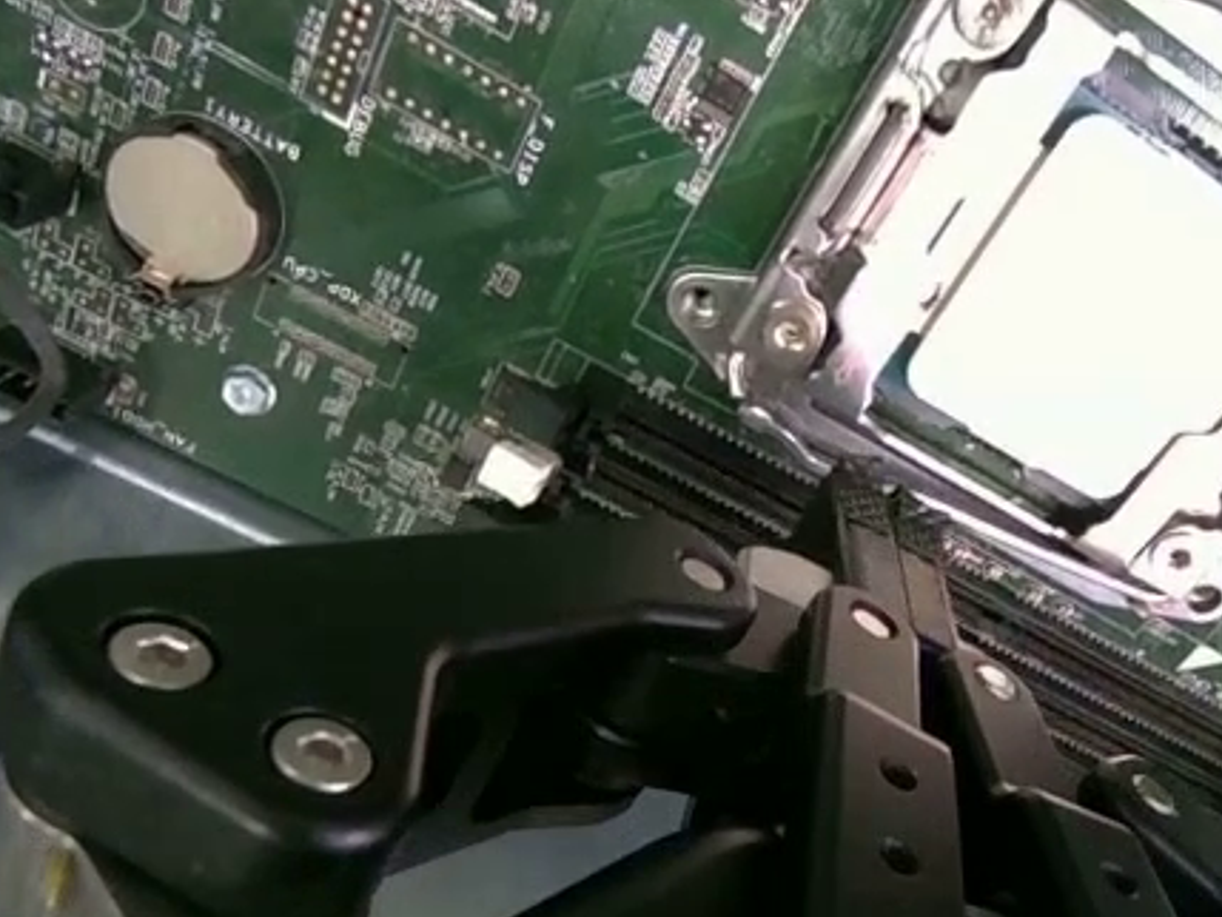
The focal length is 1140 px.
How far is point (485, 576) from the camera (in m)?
0.096
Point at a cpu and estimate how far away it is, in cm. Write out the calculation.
Position in the image: (1100, 317)
Endpoints: (1018, 457), (1208, 177)
Span in the image = √((1208 − 1018)² + (457 − 177)²) = 338 px
Physical span ≈ 4.3 cm
Depth = focal length × physical span ÷ span in the image = 1140 × 4.3 ÷ 338 = 14.5 cm
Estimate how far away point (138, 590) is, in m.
0.076
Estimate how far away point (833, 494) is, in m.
0.150
